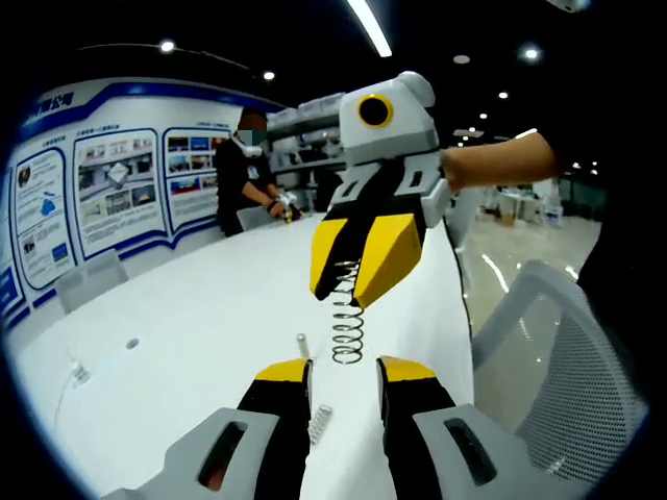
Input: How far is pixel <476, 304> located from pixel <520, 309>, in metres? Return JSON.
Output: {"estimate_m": 1.896}
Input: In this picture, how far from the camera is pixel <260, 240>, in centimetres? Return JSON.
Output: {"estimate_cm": 106.2}
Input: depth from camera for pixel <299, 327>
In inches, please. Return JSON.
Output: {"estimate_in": 15.0}
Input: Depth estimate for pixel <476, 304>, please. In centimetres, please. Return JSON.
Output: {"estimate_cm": 176.4}
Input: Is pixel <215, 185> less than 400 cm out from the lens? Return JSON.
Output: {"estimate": true}
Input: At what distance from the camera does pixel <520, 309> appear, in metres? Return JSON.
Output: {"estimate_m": 0.225}
